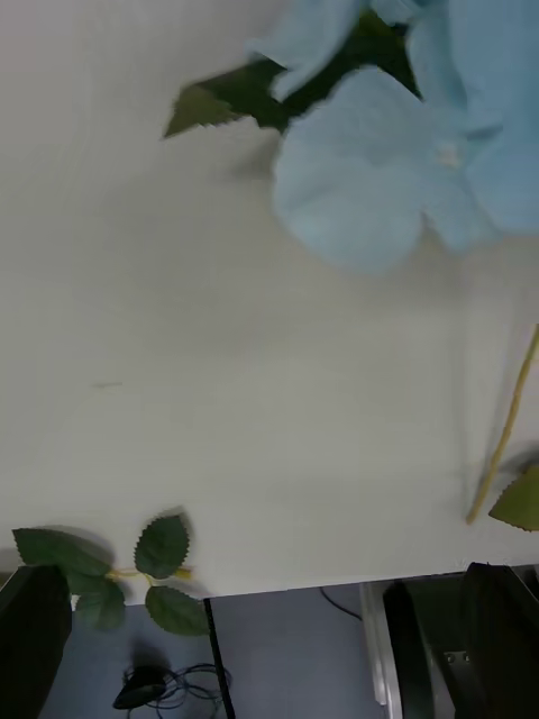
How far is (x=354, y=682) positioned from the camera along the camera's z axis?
1.56 meters

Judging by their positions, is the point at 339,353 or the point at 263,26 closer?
the point at 263,26

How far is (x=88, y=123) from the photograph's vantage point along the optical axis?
0.528 feet

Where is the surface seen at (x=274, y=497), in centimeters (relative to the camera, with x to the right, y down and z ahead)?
(0.4, 7.3, 23.4)

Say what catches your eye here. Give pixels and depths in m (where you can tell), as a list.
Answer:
- blue flower (381, 169)
- leaf sprig (163, 547): 0.243 m

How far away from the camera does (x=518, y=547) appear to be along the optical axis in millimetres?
244

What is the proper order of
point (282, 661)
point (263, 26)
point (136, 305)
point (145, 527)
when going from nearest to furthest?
point (263, 26)
point (136, 305)
point (145, 527)
point (282, 661)

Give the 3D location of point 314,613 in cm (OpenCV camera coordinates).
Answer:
(15.8, 84.0, 144.3)

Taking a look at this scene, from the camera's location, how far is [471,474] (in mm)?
224

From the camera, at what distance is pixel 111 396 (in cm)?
21.0

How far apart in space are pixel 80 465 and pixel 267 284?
0.453ft

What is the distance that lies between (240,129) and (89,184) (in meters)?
0.06

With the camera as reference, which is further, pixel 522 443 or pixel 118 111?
pixel 522 443

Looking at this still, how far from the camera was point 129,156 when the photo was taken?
16.6 cm

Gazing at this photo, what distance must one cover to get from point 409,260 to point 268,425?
99 mm

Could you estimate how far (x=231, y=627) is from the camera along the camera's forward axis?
147.3cm

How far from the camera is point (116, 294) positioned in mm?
189

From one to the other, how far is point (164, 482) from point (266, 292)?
0.383ft
